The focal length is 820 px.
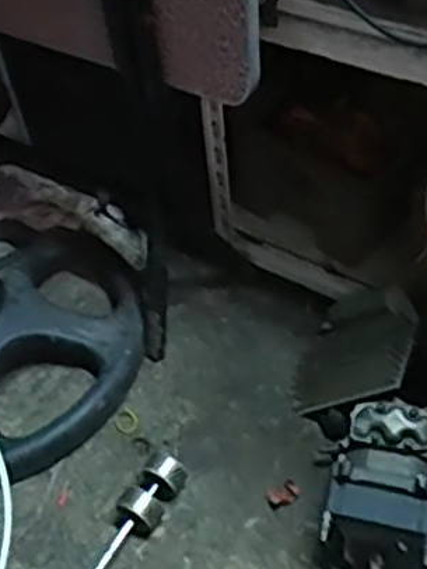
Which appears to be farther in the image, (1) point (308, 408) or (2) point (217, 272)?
(2) point (217, 272)

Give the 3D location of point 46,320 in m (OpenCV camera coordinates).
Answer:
(-0.206, 0.044, 1.019)

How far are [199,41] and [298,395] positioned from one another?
0.418 m

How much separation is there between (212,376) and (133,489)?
20.0 cm

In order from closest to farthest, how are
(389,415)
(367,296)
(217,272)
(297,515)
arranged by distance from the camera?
1. (389,415)
2. (297,515)
3. (367,296)
4. (217,272)

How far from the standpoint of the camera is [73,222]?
1.142 meters

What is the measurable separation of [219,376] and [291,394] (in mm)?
101

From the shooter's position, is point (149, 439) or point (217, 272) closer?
point (149, 439)

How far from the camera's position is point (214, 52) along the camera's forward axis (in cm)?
79.7

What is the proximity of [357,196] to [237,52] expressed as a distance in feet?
1.117

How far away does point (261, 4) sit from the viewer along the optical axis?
78.1 cm

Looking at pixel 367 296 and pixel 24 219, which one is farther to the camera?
pixel 24 219

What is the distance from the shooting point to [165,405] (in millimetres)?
989

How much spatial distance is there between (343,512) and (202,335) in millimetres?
356

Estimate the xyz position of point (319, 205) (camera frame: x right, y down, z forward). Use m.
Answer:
(0.138, -0.103, 1.059)

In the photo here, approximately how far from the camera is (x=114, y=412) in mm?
977

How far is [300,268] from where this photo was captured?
1.056 metres

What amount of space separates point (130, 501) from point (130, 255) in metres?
0.387

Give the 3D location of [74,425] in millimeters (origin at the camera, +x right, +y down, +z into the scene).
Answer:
(-156, 157, 932)

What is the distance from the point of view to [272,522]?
87.1 cm

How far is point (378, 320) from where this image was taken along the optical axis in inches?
36.32

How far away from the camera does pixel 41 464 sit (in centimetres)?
92.3

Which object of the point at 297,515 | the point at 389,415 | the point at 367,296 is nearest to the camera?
the point at 389,415
